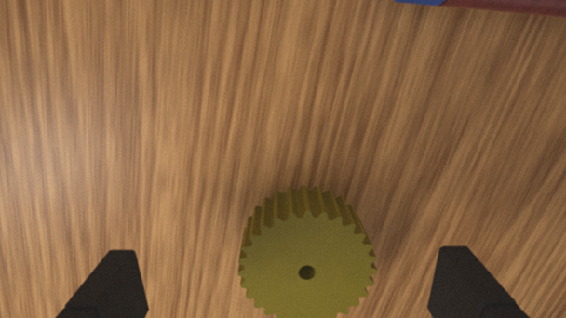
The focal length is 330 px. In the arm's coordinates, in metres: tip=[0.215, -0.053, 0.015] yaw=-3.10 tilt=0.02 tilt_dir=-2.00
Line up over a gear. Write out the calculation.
Gear: at (305, 245)
Going straight down, the gripper lands at: (285, 254)
Offset right in the image ≈ 0.007 m
Offset up in the image ≈ 0.004 m
Image right, in the arm's axes = (cos(yaw), sin(yaw)) = (cos(-3.10), sin(-3.10)) = (-0.999, -0.042)
Image up, in the arm's axes = (-sin(yaw), cos(yaw)) = (0.042, -0.999)
Move = offset right * image right + offset up * image up = 0.007 * (-0.999, -0.042) + 0.004 * (0.042, -0.999) = (-0.007, -0.004) m
Target = tip + move = (0.215, -0.053) + (-0.007, -0.004) = (0.208, -0.057) m
Distance to move = sqrt((-0.007)^2 + (-0.004)^2) = 0.008 m
Lined up before the move (within 0.02 m)? 0.008 < 0.02, so yes
